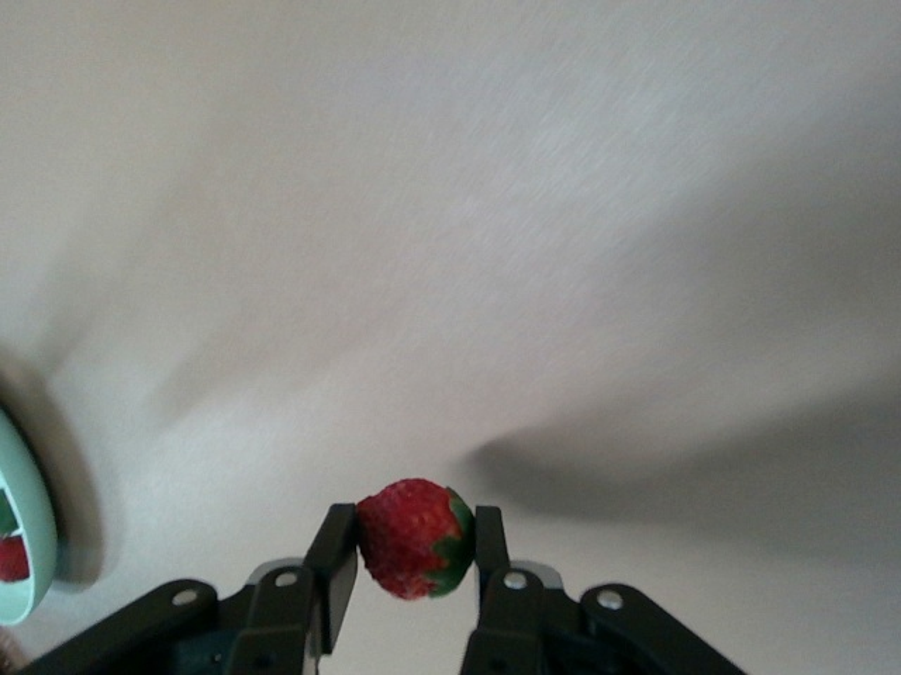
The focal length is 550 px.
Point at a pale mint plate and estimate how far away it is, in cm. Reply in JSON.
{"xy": [23, 488], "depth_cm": 31.7}
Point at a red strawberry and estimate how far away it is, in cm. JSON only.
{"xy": [417, 542], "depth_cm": 13.9}
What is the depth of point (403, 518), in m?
0.14
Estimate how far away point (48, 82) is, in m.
0.26
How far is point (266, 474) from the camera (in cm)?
25.3
